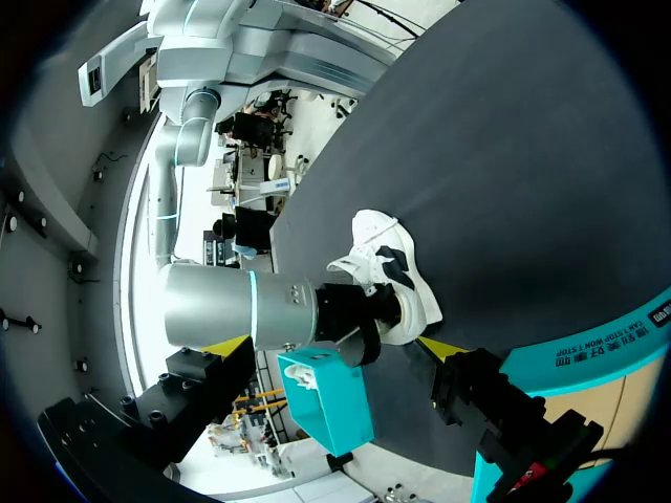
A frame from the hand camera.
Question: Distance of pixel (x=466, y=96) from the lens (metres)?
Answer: 0.262 m

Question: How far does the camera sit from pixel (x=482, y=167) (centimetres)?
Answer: 27.0 cm

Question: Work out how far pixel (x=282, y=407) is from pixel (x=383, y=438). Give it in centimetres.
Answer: 289.4 cm

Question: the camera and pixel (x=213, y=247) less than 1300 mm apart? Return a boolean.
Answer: false

